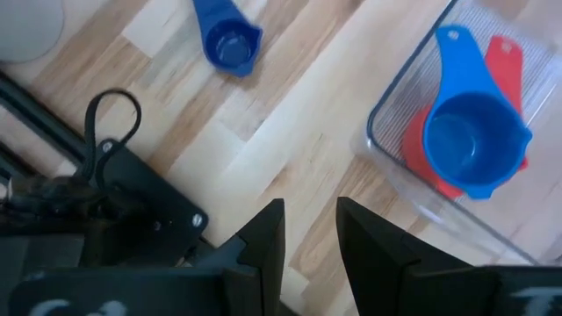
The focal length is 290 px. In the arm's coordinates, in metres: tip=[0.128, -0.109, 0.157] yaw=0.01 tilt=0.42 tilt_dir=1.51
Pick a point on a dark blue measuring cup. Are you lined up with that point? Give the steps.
Dark blue measuring cup: at (231, 38)
Where the gripper would land: (289, 192)
Error right in the image ≈ -0.056 m
Error up in the image ≈ 0.154 m
Image right, in the arm's axes = (cos(yaw), sin(yaw)) = (cos(0.01), sin(0.01)) = (1.000, 0.010)
Image up, in the arm's axes = (-sin(yaw), cos(yaw)) = (-0.010, 1.000)
Move = error right · image right + error up · image up = -0.056 · (1.000, 0.010) + 0.154 · (-0.010, 1.000) = (-0.058, 0.153) m
Target = tip + move = (0.128, -0.109) + (-0.058, 0.153) = (0.070, 0.044) m
Distance to move = √((-0.058)² + 0.153²) = 0.164 m
Lined up (within 0.02 m)? 0.164 ≥ 0.02, so no
